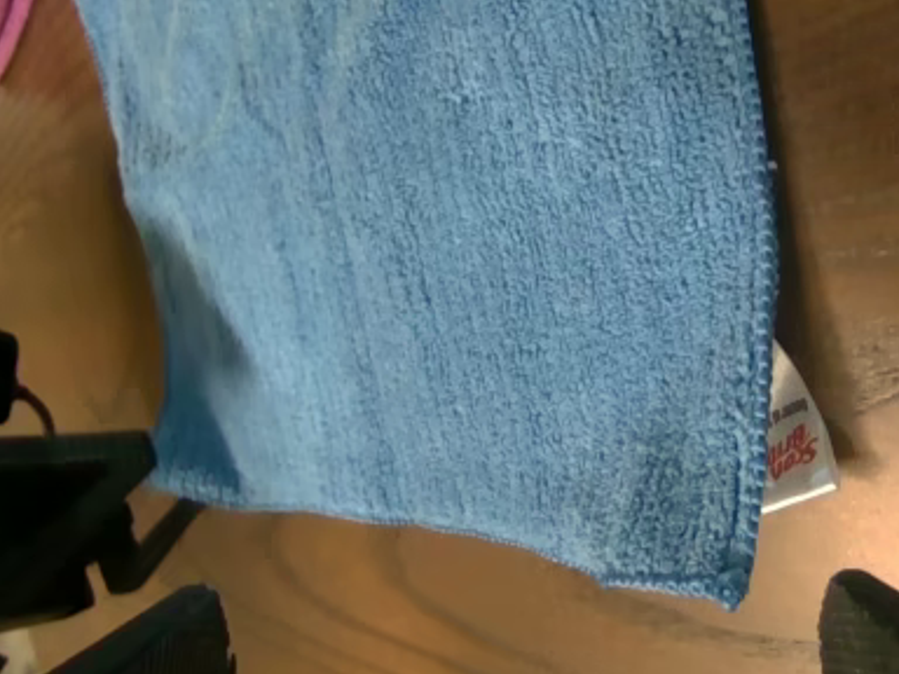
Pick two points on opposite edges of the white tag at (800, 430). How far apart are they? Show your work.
Real size ≈ 1.1 cm
Edges: (767, 428), (826, 432)
Apparent size = √((826 - 767)² + (432 - 428)²) = 59 px
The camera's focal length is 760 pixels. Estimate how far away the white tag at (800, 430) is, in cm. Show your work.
Distance from the camera = focal length × real size / apparent size = 760 × 1.1 / 59 = 14.2 cm
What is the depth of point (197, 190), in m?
0.296
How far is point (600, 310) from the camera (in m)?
0.173
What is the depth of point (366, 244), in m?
0.229
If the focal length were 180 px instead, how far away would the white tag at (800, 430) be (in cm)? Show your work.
Distance from the camera = focal length × real size / apparent size = 180 × 1.1 / 59 = 3.4 cm
